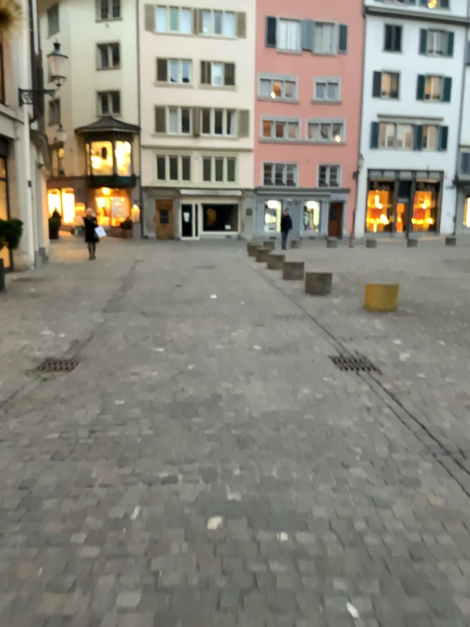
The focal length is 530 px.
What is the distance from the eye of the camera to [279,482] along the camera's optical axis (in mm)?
2771

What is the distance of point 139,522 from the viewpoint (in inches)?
93.2

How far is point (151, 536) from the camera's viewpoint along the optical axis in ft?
7.41

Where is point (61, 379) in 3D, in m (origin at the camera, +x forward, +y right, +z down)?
(4.55, -1.50, 0.63)

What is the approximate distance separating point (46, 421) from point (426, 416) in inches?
106

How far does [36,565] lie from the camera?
6.82ft

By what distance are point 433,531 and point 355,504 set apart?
1.22ft

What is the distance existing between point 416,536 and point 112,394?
8.36 ft

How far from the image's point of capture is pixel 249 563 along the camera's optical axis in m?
2.10

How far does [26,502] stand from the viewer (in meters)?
2.55

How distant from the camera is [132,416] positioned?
367 centimetres

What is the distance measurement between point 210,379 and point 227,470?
1.70m

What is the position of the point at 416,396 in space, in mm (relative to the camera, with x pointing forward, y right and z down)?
(4293, 1485, 735)

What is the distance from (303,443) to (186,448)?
0.73 metres

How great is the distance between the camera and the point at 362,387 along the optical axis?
178 inches

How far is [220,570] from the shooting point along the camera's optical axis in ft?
6.72

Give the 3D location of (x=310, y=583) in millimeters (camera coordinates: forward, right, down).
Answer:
(1999, 292, 1049)
